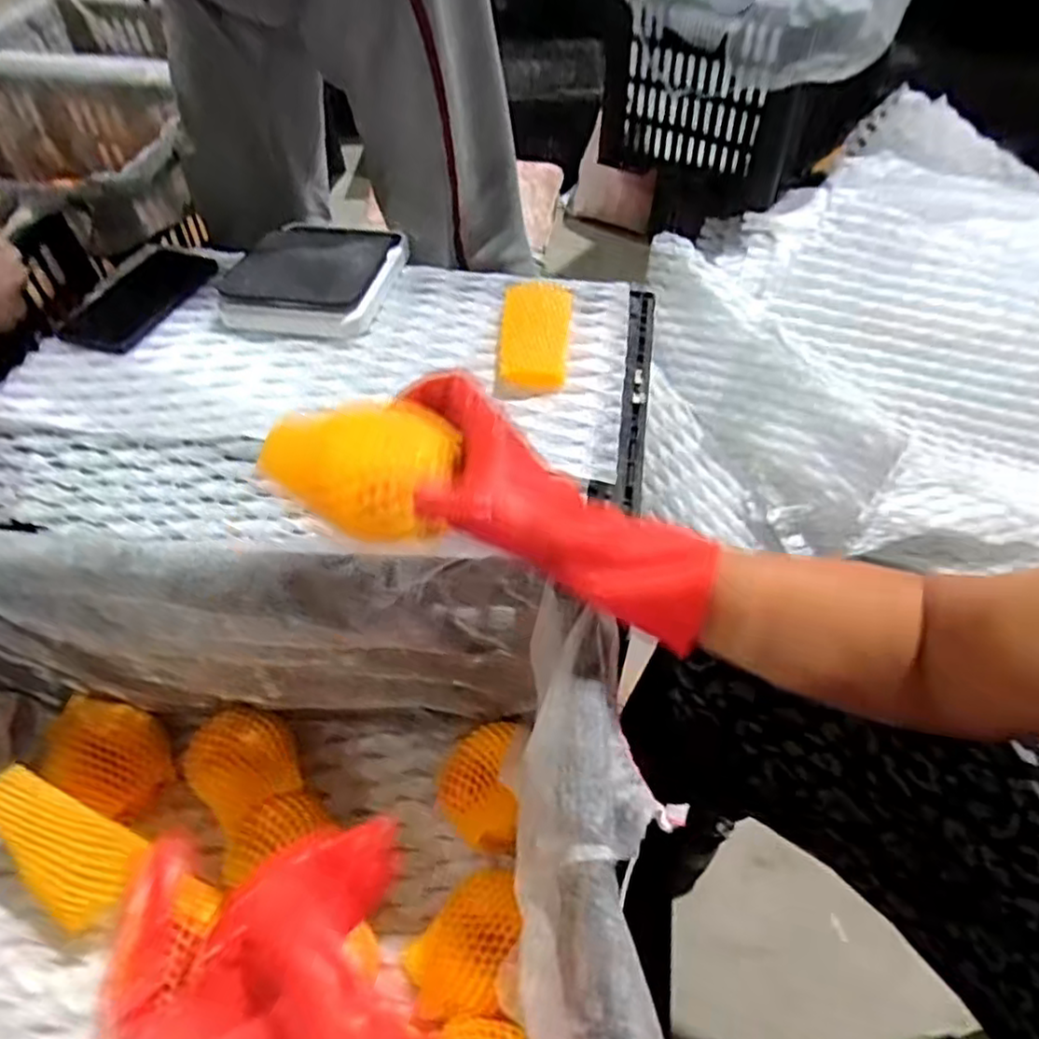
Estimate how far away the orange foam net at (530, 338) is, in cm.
63.9
